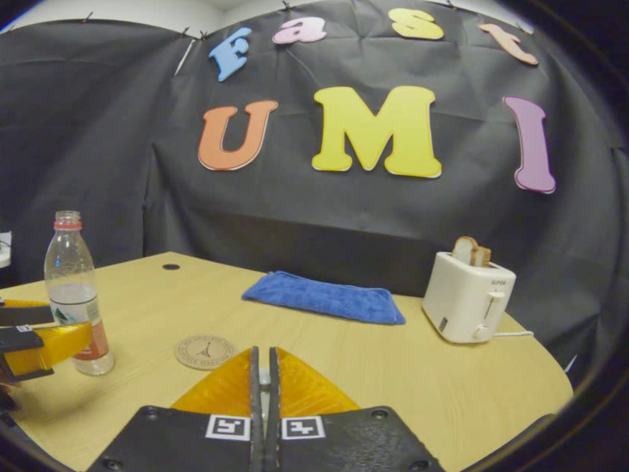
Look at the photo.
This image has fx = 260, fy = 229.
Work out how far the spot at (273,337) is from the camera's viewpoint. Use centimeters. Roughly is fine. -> Approximately 38 centimeters.
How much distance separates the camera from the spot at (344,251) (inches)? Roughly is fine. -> Somewhere near 27 inches.
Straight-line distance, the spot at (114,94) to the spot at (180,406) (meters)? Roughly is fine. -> Just about 1.36 meters.
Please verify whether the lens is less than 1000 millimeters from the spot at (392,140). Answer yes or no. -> Yes
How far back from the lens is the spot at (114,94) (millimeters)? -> The camera is 690 millimeters from the spot at (114,94).
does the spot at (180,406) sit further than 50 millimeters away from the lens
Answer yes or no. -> Yes
